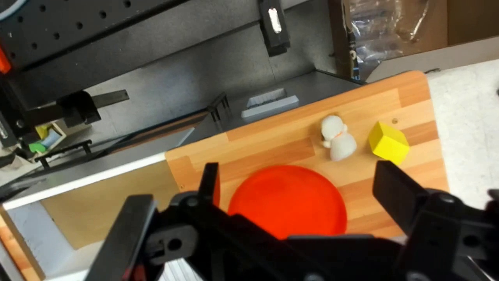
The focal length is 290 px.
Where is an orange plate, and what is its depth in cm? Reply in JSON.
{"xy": [286, 198], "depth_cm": 45.2}
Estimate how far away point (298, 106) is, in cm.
43.1
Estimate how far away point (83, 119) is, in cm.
37.2
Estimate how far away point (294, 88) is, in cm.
65.8
